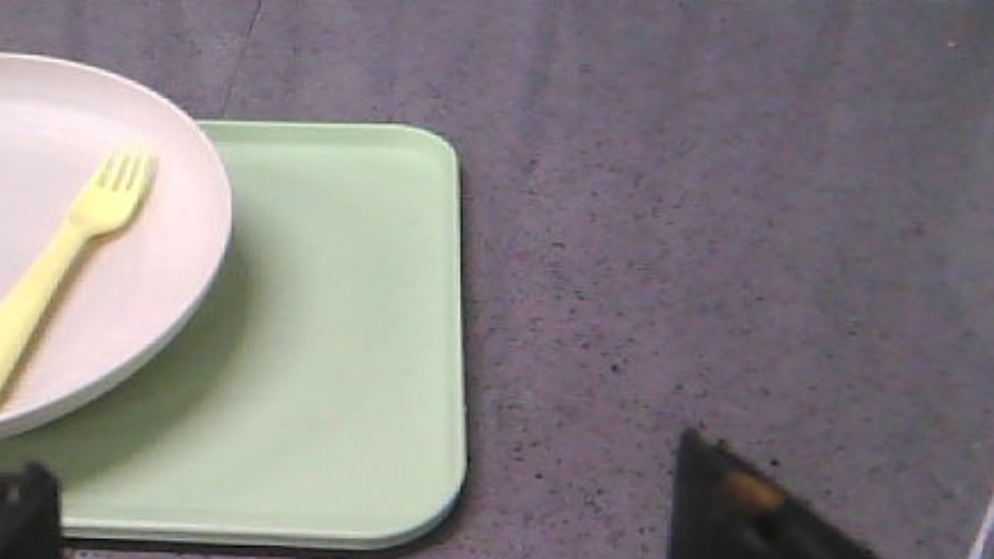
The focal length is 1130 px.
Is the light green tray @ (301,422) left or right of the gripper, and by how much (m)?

Left by 0.018 m

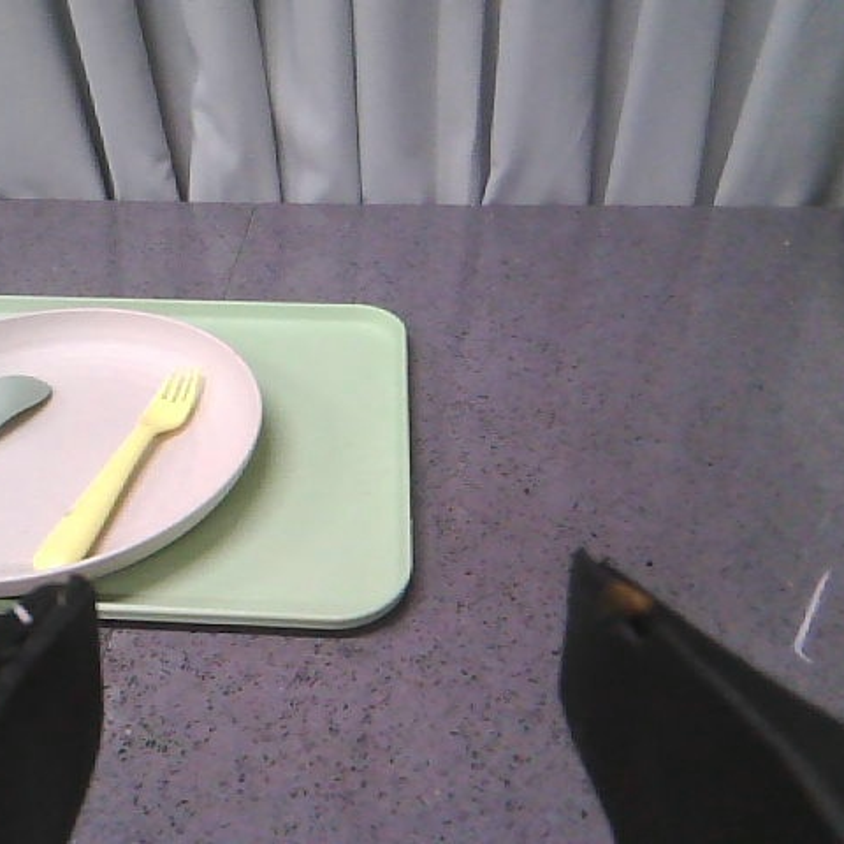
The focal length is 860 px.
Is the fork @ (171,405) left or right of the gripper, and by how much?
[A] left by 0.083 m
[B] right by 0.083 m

A

